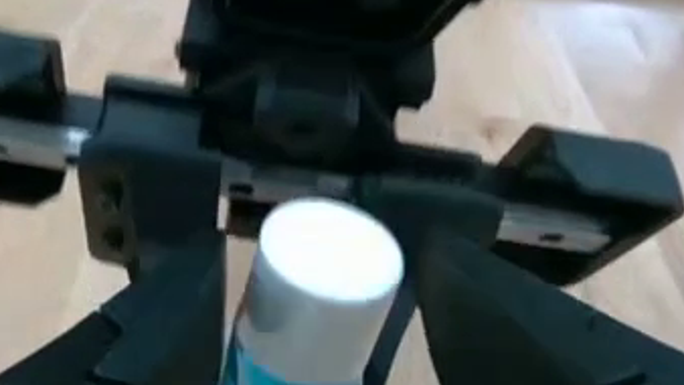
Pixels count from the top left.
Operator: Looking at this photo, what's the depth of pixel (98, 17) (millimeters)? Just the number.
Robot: 419
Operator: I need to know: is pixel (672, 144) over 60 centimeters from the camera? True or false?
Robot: false
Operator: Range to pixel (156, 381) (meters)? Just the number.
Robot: 0.064
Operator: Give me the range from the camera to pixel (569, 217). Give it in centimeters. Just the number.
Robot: 16.8
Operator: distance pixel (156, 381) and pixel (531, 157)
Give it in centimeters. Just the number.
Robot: 12.0
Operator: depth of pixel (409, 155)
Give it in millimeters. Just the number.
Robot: 165
